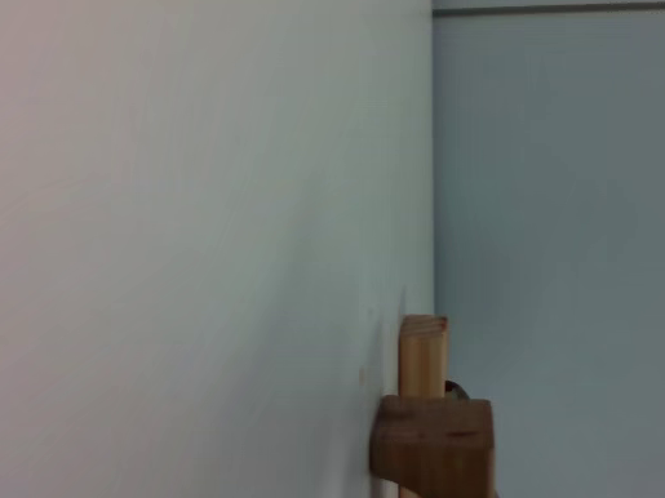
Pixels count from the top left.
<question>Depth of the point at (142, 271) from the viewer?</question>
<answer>0.069 m</answer>
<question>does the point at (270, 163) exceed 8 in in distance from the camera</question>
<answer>no</answer>
